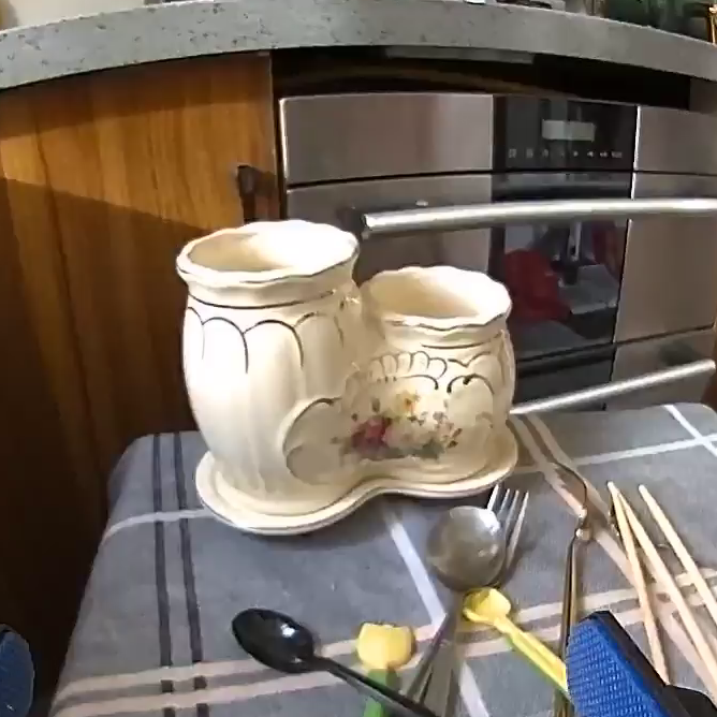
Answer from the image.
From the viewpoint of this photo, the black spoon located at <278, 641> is 28.6 centimetres away.
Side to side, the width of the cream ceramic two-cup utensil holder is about 16.3 centimetres.
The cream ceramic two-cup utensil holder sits 30.0 centimetres from the camera.
